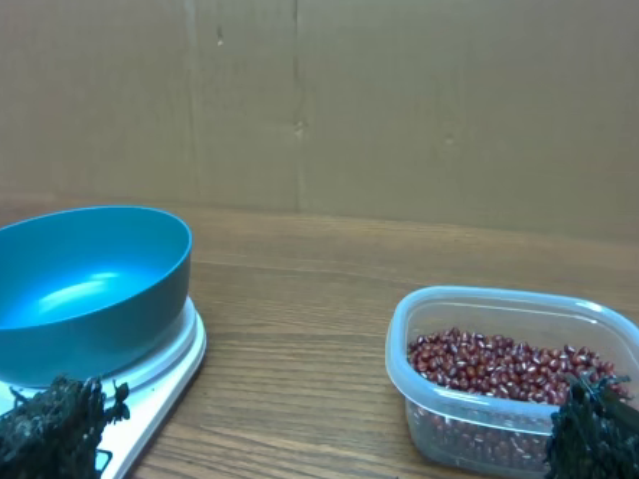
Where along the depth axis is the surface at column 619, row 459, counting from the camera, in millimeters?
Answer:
76 mm
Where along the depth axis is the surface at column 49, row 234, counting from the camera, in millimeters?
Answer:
387 mm
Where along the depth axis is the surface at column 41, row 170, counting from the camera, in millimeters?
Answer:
718 mm
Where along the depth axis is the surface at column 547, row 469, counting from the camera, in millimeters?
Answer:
258 mm
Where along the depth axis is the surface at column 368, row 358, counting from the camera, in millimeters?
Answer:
378 mm
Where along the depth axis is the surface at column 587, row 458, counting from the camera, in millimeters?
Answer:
84 mm
